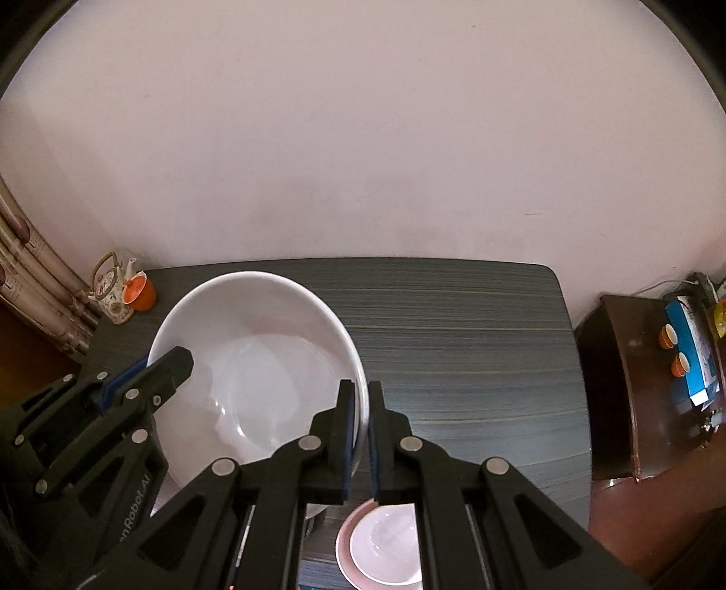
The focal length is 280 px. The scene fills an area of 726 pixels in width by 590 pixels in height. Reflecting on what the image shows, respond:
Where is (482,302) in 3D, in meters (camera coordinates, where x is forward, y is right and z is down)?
(0.468, 0.214, -0.018)

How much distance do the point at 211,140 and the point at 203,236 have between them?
23.6cm

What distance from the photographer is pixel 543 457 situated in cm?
32.0

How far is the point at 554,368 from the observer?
390 millimetres

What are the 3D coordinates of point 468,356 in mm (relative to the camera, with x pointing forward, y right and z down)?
(421, 170, 69)

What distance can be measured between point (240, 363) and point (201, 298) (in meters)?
0.046

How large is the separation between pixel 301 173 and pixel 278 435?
385mm

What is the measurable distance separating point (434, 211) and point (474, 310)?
7.27 inches

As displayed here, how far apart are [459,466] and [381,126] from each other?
39.0 cm

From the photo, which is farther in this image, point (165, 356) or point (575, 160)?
point (575, 160)

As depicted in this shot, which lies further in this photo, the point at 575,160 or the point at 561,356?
the point at 561,356

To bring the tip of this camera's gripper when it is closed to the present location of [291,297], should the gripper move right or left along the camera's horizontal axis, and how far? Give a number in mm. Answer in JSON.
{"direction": "left", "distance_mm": 31}

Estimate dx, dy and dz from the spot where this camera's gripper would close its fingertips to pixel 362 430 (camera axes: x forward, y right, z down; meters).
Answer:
(-0.037, -0.001, 0.005)

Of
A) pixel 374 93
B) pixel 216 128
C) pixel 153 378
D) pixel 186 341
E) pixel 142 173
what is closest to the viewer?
pixel 153 378

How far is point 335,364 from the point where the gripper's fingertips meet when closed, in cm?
1.9

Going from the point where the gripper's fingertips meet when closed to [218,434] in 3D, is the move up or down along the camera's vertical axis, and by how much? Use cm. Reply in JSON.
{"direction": "down", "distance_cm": 3.2}

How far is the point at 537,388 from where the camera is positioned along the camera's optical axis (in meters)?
0.378

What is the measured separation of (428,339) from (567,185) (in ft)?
1.183

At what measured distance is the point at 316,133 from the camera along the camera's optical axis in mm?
334

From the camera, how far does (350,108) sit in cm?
29.8

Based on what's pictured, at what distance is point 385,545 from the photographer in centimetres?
28.4

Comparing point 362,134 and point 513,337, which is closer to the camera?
point 362,134

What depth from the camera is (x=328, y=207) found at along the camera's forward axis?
0.449 meters

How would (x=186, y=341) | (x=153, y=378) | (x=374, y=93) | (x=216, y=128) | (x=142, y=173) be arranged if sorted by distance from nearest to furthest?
1. (x=153, y=378)
2. (x=186, y=341)
3. (x=374, y=93)
4. (x=216, y=128)
5. (x=142, y=173)

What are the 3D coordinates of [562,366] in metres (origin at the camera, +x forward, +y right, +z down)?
(0.389, 0.348, 0.093)

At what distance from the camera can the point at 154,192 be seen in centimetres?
40.9

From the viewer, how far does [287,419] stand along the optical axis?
14.3cm
